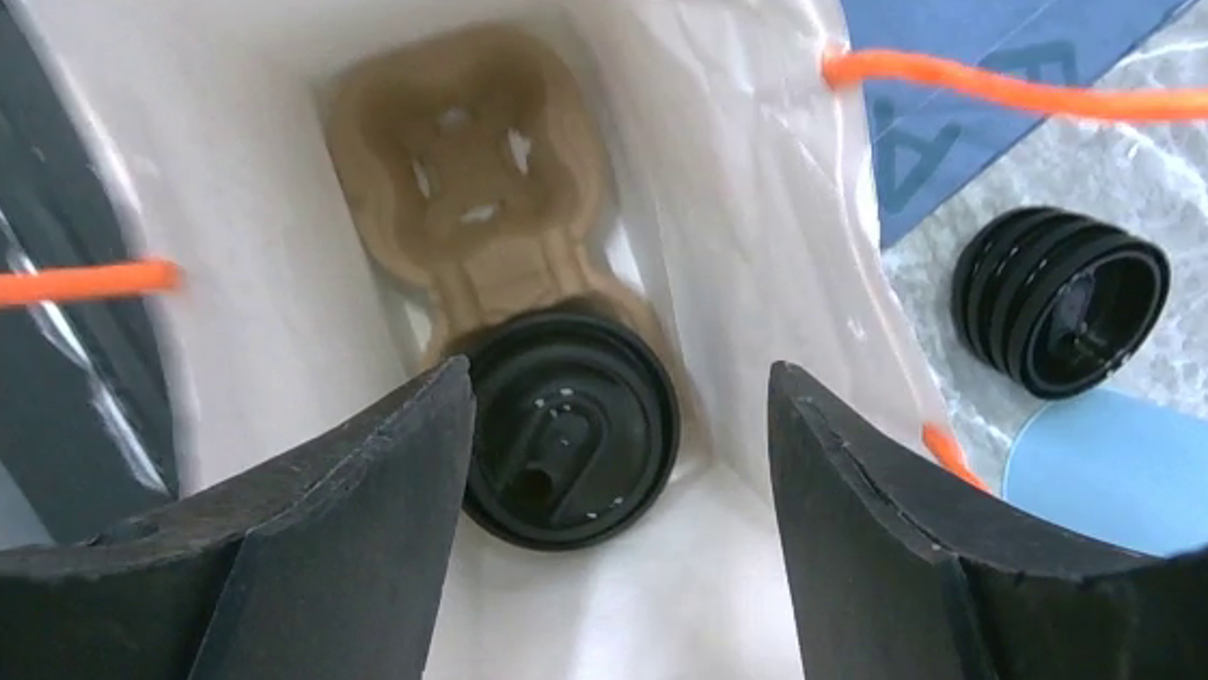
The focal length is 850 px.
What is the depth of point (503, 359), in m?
0.29
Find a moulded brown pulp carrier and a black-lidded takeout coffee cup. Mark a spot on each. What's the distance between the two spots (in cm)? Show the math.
Moulded brown pulp carrier: pixel (458, 175), depth ~ 35.5 cm
Black-lidded takeout coffee cup: pixel (566, 437), depth ~ 30.0 cm
Gap in the image plane ~ 11.1 cm
Depth gap = 35.5 - 30.0 = 5.5 cm
Total distance = sqrt(gap in the image plane**2 + depth gap**2) = sqrt(11.1**2 + 5.5**2) = 12.4 cm
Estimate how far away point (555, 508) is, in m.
0.30
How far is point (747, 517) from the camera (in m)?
0.32
